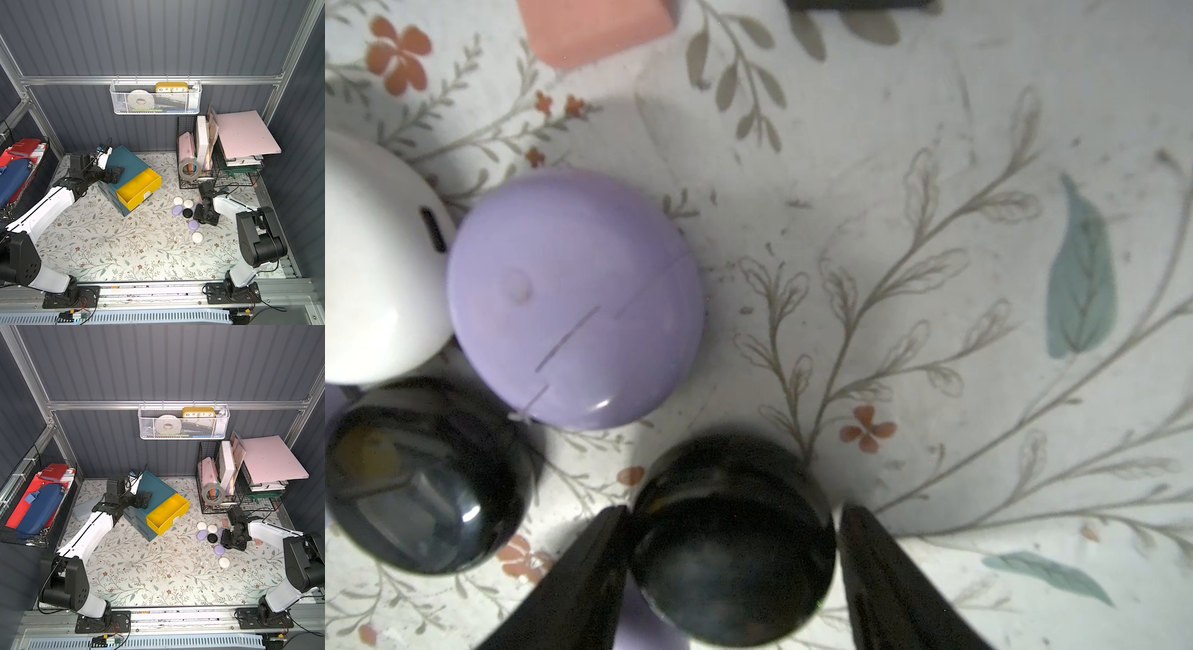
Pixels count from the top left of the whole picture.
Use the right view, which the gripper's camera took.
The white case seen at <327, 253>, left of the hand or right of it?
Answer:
left
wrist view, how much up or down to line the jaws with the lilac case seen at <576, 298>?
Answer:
up 6.2 centimeters
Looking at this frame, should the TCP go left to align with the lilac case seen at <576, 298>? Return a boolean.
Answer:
true
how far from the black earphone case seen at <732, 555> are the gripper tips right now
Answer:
1.9 centimeters
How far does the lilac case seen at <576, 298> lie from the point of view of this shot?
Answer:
6.4 centimeters
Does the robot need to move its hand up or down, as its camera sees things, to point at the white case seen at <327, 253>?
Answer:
up
